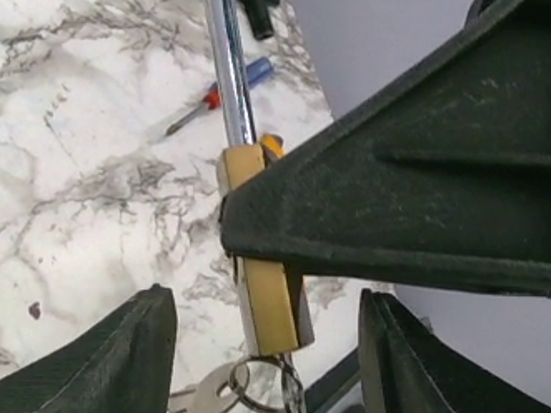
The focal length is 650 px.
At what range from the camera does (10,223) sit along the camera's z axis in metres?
0.37

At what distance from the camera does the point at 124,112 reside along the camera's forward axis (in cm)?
47.4

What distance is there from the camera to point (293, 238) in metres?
0.13

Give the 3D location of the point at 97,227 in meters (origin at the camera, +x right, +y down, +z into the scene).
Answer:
(-0.114, 0.014, 0.422)

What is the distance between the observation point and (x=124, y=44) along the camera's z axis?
497 mm

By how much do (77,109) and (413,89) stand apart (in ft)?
1.14

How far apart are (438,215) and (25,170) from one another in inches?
12.48

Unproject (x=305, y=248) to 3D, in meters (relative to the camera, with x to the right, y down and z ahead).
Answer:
(0.006, 0.009, 0.131)

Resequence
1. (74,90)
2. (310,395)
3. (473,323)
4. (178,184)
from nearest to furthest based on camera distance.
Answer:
(74,90)
(178,184)
(310,395)
(473,323)

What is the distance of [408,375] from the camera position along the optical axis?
92mm

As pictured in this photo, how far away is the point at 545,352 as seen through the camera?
0.70m

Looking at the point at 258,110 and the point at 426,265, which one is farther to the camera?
the point at 258,110

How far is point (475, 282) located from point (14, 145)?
0.33m

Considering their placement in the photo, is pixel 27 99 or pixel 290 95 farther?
pixel 290 95

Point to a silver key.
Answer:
(193, 400)

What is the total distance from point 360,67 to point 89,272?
18.04 inches

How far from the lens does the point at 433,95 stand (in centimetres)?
13.5

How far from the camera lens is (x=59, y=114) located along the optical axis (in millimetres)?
426
